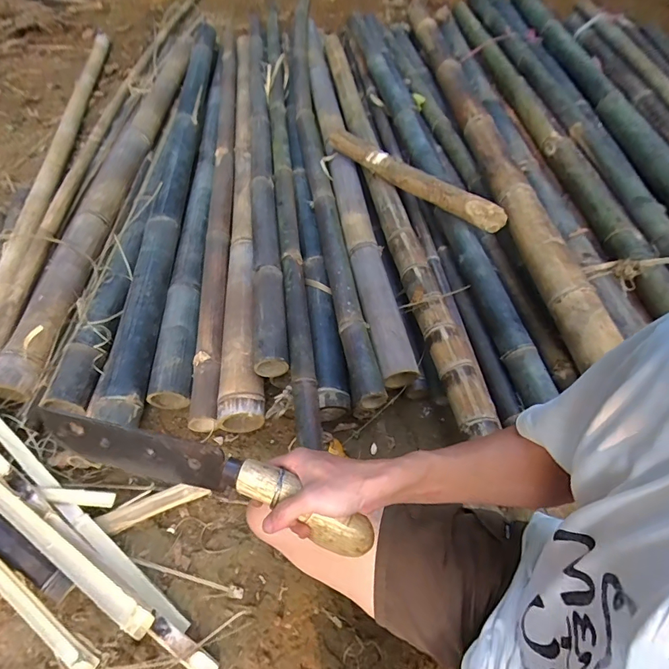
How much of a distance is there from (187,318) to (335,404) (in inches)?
17.47

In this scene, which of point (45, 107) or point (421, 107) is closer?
point (421, 107)

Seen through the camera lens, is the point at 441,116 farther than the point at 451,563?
Yes

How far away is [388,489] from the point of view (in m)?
0.389

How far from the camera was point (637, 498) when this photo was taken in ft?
0.742

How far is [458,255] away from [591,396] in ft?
2.752

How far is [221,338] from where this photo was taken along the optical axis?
968 millimetres

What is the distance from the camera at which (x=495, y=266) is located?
1.084m

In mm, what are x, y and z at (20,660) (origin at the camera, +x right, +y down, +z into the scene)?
(-522, 543, 666)

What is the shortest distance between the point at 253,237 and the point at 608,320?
0.872m

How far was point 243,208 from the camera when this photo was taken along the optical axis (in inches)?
47.97

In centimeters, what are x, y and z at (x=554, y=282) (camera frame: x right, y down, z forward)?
(48.9, -11.5, 89.1)

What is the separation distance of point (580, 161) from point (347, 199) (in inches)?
27.47

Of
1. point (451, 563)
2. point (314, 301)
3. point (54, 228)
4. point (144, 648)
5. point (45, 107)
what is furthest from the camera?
point (45, 107)

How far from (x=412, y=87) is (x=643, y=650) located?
6.665 feet

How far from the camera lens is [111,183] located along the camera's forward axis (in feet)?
4.471

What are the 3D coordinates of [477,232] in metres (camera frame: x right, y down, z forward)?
(0.409, -0.290, 1.141)

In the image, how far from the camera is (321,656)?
0.661 meters

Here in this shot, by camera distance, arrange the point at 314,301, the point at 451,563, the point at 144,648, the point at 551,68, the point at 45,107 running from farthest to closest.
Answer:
the point at 45,107 > the point at 551,68 > the point at 314,301 > the point at 144,648 > the point at 451,563

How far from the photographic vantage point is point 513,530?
527 millimetres

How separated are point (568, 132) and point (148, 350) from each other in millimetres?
1404

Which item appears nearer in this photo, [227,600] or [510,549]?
[510,549]

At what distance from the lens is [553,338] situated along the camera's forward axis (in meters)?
0.925
